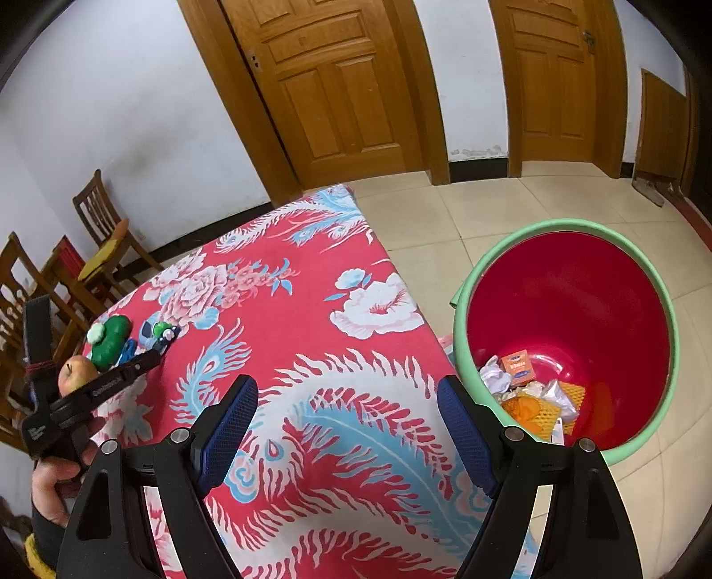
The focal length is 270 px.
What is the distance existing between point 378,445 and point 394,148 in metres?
1.59

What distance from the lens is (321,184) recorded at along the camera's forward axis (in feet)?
5.28

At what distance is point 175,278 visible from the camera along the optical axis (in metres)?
0.35

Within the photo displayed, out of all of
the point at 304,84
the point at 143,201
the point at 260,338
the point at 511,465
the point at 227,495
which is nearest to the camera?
the point at 511,465

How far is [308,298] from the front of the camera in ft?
0.77

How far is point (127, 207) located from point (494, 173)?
7.574ft

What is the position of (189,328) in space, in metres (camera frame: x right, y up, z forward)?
(-0.174, -0.025, 0.262)

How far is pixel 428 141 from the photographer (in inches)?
44.82

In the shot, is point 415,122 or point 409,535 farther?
point 415,122

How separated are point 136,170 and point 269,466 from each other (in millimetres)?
1865

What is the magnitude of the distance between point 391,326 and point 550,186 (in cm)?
154.4

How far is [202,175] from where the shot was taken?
1270mm

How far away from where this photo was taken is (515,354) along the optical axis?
0.36 meters

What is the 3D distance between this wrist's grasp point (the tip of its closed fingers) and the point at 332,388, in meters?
0.05

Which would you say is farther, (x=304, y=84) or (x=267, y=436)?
(x=304, y=84)

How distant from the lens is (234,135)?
1.11 meters

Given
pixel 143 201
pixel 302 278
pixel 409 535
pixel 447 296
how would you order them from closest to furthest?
pixel 409 535 → pixel 302 278 → pixel 447 296 → pixel 143 201

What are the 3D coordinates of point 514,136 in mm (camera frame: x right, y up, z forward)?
(846, 868, 1031)

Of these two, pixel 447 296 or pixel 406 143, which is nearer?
pixel 447 296

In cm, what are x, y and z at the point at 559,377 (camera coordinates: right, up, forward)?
(34.1, -11.8, 34.0)

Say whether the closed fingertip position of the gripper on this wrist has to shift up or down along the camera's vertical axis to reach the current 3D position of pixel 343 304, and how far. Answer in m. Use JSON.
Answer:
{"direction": "up", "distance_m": 0.037}

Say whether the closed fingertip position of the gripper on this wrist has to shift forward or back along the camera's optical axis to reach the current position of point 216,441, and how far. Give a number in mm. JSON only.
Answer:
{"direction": "back", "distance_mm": 58}

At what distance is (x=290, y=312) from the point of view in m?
0.23

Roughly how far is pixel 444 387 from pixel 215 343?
0.21 meters

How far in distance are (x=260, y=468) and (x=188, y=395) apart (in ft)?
0.34

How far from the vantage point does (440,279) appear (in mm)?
937

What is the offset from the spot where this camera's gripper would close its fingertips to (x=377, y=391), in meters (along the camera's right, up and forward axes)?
(0.016, -0.017, 0.035)
